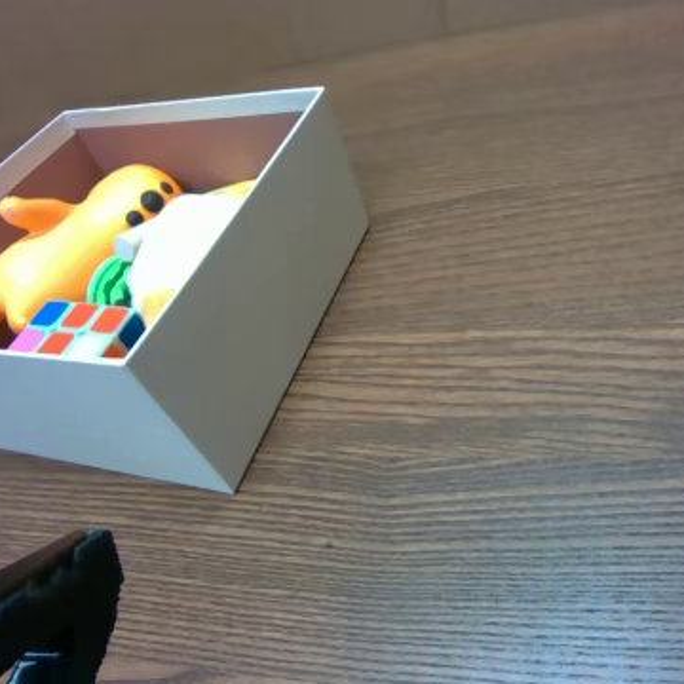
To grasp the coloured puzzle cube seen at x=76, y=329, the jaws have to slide left.
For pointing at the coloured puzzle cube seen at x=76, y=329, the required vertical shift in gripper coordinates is down.
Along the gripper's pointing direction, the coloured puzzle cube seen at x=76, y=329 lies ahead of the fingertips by 18.9 cm.
